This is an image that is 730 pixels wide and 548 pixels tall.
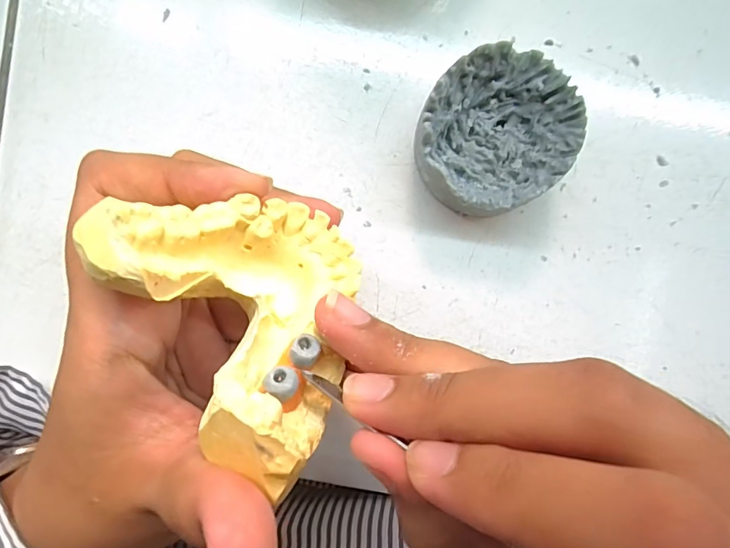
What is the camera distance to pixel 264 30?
17.5 centimetres

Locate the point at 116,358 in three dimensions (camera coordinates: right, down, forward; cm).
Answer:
(-6.0, 2.1, 11.5)

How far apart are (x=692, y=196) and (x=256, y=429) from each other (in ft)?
0.578

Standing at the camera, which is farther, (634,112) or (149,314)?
(634,112)

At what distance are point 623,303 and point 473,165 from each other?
7.8 cm

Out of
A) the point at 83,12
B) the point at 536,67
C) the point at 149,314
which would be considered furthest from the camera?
the point at 83,12

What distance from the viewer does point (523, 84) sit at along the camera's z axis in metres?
0.156

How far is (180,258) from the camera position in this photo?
11.0 cm

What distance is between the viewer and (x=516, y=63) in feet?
0.502

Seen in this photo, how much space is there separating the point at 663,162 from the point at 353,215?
0.383 ft

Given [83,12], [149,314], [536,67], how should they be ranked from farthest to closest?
[83,12]
[536,67]
[149,314]

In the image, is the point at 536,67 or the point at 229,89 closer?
the point at 536,67

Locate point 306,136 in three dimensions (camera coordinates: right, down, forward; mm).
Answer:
(-22, -52, 176)

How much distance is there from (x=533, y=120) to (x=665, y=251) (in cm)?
7.3

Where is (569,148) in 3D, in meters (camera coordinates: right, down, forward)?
(0.065, -0.040, 0.150)

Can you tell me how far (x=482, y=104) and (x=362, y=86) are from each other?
4.5 centimetres

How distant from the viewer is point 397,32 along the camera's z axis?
0.173m

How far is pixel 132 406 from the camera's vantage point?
11.7 centimetres

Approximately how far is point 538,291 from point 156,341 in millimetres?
133

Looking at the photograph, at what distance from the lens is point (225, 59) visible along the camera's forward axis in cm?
17.6

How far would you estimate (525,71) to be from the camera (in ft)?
0.505

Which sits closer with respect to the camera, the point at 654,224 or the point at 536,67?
the point at 536,67

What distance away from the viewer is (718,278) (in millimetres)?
178
